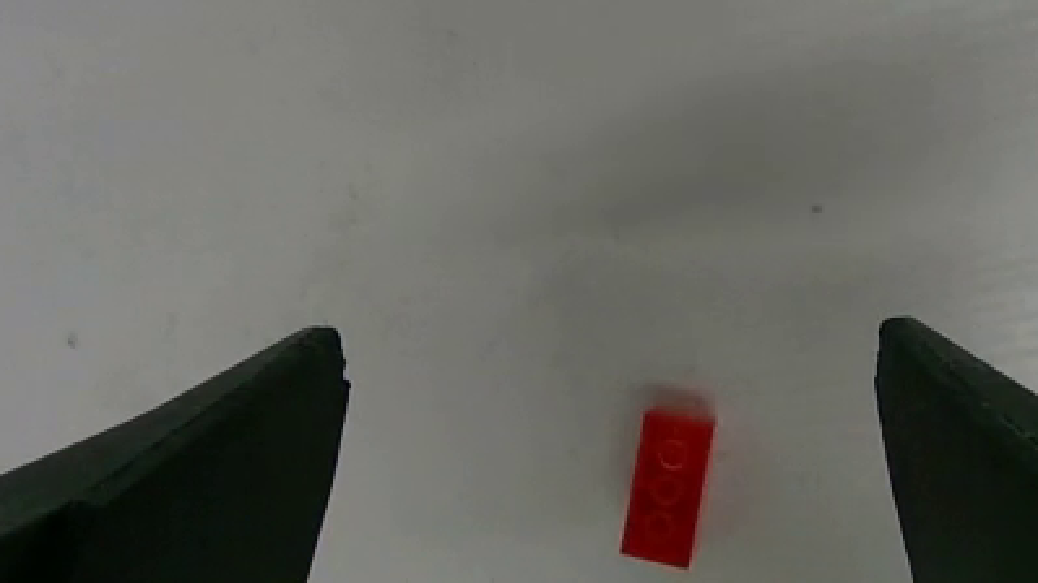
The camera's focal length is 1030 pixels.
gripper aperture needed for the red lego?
~1.6 centimetres.

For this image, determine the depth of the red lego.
~22.7 centimetres.

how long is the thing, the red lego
~3.4 centimetres.

